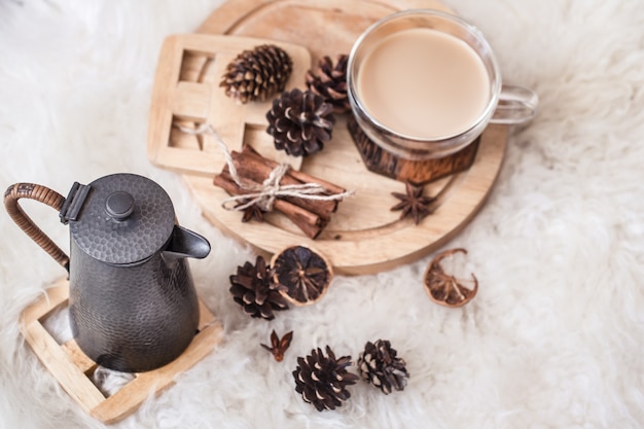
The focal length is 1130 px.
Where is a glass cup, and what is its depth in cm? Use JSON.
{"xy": [439, 143], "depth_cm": 76.3}
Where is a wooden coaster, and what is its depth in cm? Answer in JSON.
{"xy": [84, 367], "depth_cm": 72.9}
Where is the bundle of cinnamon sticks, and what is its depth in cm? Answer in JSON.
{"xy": [284, 205], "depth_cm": 77.0}
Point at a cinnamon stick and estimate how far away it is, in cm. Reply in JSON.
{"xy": [279, 205], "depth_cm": 77.2}
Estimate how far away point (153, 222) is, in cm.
63.3
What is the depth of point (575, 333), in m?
0.772
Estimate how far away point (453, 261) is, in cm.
79.5
